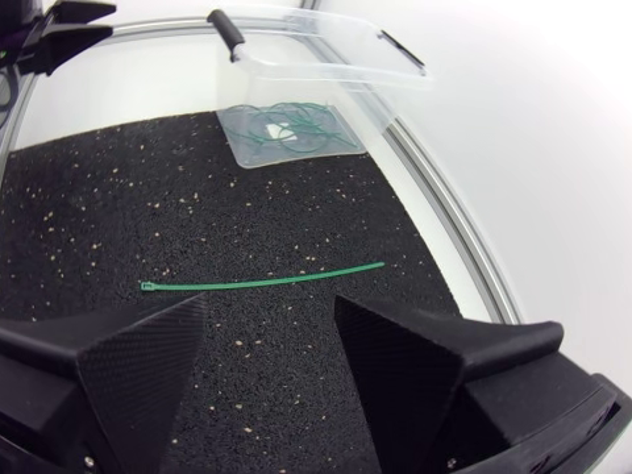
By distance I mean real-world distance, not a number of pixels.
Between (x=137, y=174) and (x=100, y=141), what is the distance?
95 millimetres

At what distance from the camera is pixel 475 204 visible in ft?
1.56

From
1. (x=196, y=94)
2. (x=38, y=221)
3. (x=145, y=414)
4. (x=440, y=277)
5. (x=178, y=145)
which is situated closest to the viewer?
(x=145, y=414)

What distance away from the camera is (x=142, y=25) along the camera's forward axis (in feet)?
1.57

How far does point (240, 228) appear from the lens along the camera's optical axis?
1.135ft

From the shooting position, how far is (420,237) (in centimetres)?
44.1

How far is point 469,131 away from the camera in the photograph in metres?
0.45

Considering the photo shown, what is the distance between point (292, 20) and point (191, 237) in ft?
1.12

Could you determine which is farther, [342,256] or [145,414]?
[342,256]

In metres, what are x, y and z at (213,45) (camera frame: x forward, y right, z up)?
(0.558, -0.222, 0.443)

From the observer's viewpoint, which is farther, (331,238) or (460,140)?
(460,140)

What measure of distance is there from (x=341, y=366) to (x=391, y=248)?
0.589ft

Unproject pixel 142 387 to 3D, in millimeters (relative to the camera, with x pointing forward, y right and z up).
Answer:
(60, -42, -39)

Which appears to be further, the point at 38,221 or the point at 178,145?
the point at 178,145

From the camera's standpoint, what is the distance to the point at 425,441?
5.8 cm

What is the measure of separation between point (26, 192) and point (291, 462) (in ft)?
1.50

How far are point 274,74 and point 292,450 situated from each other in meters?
0.36

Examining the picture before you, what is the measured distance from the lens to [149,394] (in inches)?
2.48

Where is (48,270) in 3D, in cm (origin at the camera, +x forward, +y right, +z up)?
(23.2, -29.2, -4.3)

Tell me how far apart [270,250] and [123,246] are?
0.17 metres

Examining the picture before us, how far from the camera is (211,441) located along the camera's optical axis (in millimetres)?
223

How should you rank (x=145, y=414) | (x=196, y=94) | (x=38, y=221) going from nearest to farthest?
(x=145, y=414) < (x=38, y=221) < (x=196, y=94)

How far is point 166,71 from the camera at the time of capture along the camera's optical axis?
0.46m
